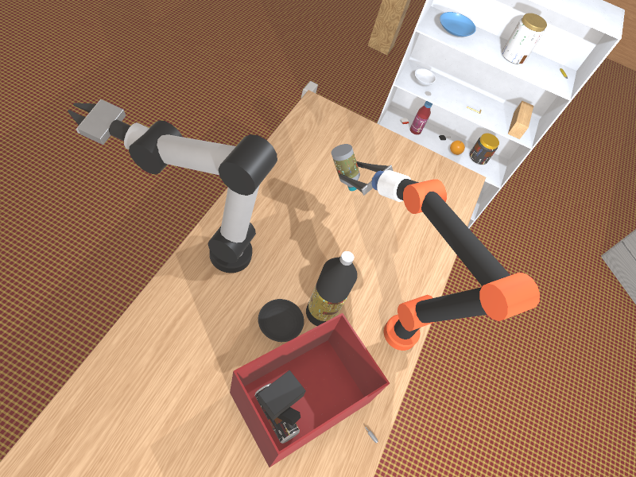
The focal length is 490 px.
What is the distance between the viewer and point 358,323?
139.6cm

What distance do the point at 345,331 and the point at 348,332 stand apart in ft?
0.052

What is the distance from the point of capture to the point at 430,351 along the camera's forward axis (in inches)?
81.12

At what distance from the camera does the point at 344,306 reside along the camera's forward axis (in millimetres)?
1418

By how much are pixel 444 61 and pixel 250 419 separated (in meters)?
1.488

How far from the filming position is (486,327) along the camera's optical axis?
7.141ft

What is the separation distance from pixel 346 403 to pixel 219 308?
1.384 feet

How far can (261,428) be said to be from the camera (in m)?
1.063

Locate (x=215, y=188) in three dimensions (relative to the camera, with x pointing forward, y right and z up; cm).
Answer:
(230.5, -47.9, 23.7)

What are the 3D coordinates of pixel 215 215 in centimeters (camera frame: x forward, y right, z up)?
(150.1, -31.4, 6.9)

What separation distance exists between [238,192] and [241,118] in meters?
1.592

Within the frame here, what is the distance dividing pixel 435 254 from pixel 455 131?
76.0cm

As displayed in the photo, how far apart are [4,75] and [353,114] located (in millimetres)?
1801

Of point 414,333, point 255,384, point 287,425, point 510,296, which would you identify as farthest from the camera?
point 414,333

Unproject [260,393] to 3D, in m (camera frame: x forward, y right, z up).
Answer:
(1.120, -0.131, -0.354)

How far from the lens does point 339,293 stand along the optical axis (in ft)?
3.937

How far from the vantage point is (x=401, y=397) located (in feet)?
4.277

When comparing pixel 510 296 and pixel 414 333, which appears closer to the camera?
pixel 510 296

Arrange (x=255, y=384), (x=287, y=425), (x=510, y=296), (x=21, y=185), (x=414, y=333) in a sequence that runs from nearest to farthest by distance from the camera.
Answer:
(x=510, y=296), (x=287, y=425), (x=255, y=384), (x=414, y=333), (x=21, y=185)

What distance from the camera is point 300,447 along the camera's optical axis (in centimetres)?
118.5

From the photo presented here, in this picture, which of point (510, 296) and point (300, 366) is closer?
point (510, 296)

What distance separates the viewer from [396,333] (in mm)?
1361
